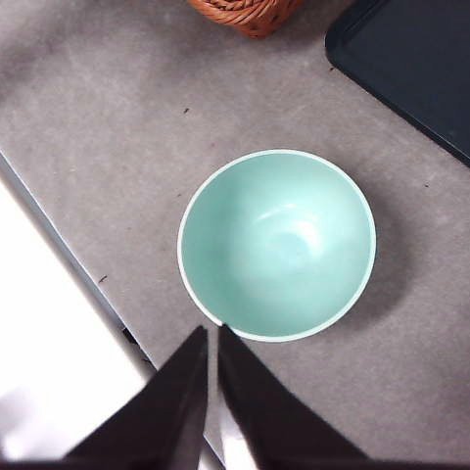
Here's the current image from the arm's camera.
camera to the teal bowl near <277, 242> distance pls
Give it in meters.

Around 0.32 m.

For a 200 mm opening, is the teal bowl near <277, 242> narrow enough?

Yes

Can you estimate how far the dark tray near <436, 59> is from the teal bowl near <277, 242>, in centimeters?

Roughly 18 cm.

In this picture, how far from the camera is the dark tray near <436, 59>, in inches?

Close to 13 in.

